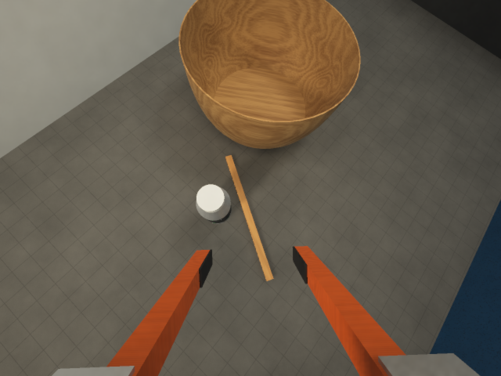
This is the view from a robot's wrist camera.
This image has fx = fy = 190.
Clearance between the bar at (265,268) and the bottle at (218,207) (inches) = 0.6
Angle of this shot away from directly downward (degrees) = 15
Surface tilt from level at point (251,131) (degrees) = 88
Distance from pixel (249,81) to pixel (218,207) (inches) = 11.4
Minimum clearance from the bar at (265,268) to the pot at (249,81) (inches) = 0.9
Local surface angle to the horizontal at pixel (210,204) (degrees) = 0
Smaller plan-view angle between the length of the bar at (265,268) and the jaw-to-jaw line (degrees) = 73
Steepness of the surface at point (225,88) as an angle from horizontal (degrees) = 0
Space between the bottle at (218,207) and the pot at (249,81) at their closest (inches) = 3.1
